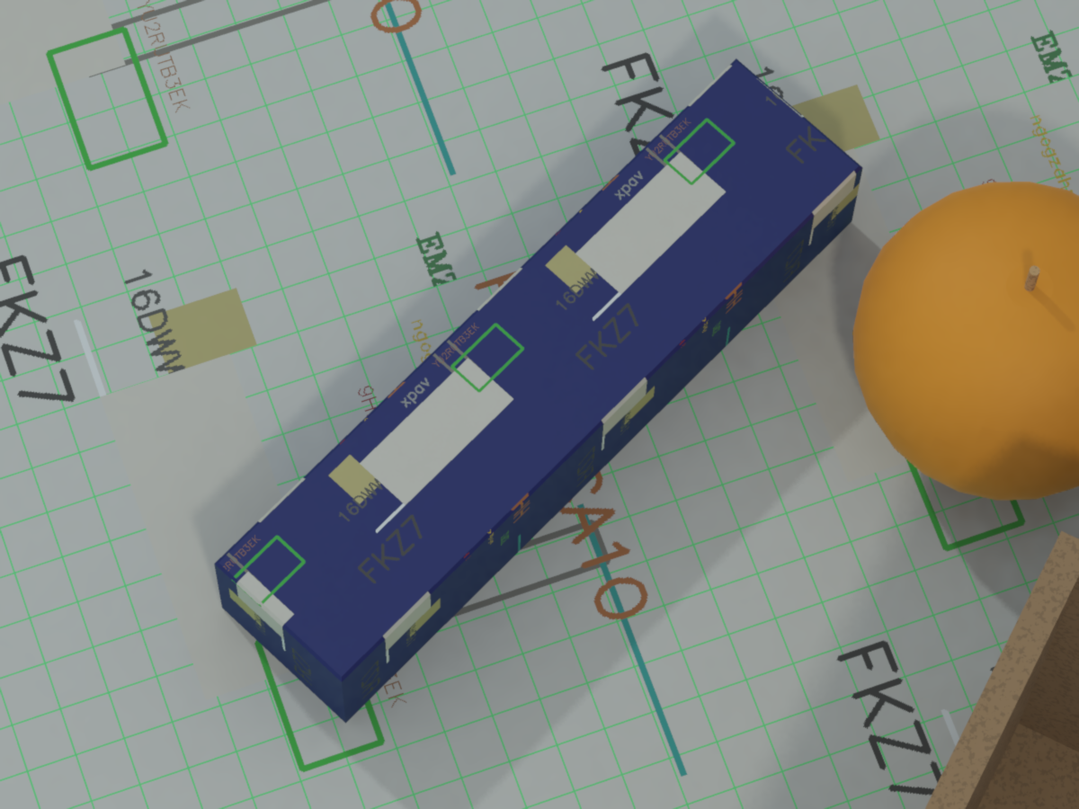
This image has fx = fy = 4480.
Prompt: Compute the norm of the vector from point (1013, 197) to the box at (538, 390).
Response: 12.4 centimetres.

Prompt: is the camera less than 260 centimetres away from point (86, 308)
(Y/N)
Response: Y.

Prompt: Please tell me the depth of the box at (538, 390) as seen from the camera.
Response: 109.1 centimetres.

Prompt: Range to point (1013, 197)?
Response: 108.1 centimetres.

